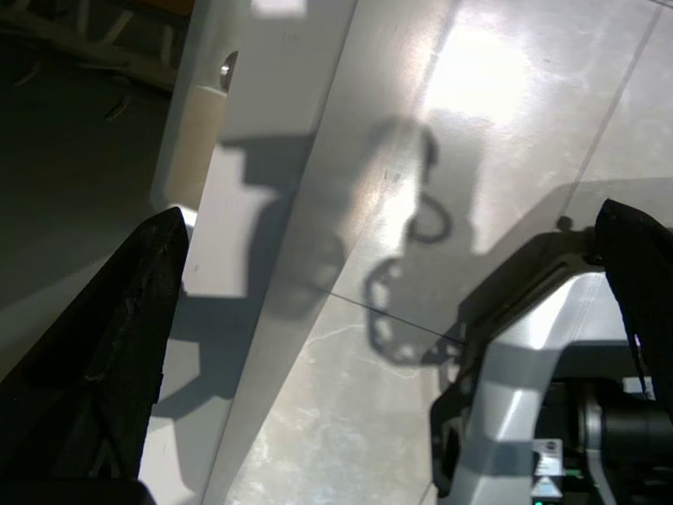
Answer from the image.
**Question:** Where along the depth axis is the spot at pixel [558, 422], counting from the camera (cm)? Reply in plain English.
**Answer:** In camera coordinates, the spot at pixel [558, 422] has a depth of 70.0 centimeters.

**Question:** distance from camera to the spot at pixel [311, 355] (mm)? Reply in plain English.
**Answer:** The depth of the spot at pixel [311, 355] is 1046 millimeters.

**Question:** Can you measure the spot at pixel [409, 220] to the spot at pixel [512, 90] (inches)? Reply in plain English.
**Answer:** The Euclidean distance from the spot at pixel [409, 220] to the spot at pixel [512, 90] measures 10.4 inches.

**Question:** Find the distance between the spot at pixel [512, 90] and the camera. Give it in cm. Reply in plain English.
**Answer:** The spot at pixel [512, 90] appears at a camera distance of 79.3 centimeters.

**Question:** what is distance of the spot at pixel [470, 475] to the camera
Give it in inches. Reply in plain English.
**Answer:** The distance from the camera to the spot at pixel [470, 475] is 28.7 inches.

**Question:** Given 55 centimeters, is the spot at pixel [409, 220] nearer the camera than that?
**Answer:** no

